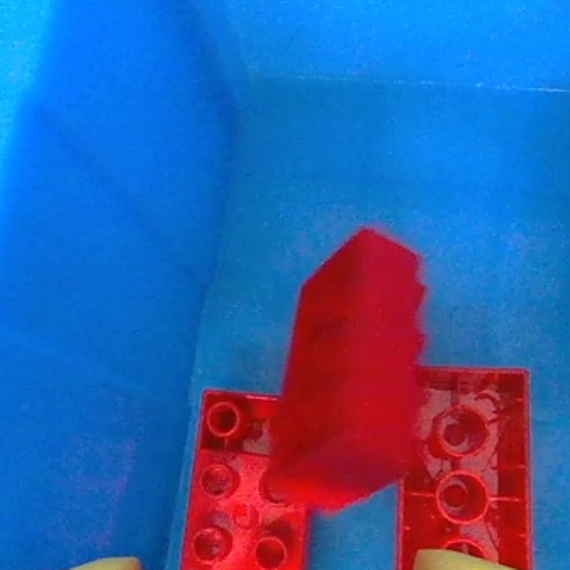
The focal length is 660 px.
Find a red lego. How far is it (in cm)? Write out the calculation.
Location: (463, 491)
Edges: (399, 498), (528, 498)
Size in the image = 528 − 399 = 129 px
Physical size ≈ 3.0 cm
Depth = focal length × physical size ÷ size in the image = 660 × 3.0 ÷ 129 = 15.3 cm
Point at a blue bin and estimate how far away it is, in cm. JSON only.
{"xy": [44, 165], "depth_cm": 10.9}
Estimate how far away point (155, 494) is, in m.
0.17
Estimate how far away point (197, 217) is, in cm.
18.3
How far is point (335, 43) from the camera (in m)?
0.19
